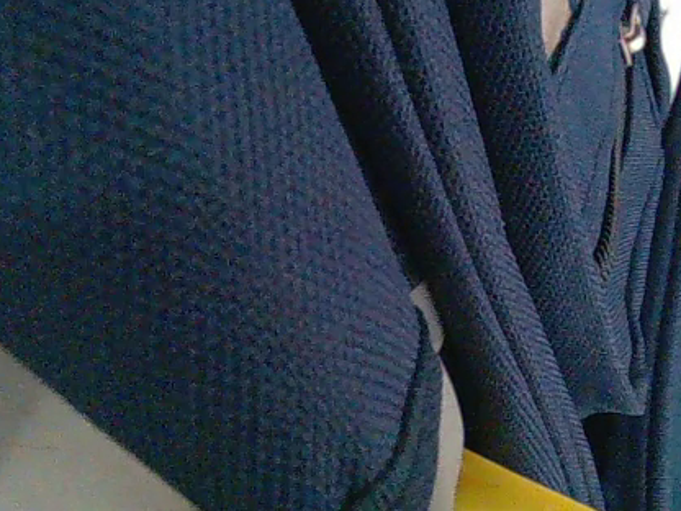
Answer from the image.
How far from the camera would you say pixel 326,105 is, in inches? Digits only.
2.5
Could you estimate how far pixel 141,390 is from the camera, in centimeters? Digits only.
5.2
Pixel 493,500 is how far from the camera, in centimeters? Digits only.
7.3
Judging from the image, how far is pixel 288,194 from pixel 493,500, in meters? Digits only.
0.043
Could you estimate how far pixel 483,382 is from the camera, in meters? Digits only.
0.098
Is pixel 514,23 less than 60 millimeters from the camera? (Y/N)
N.
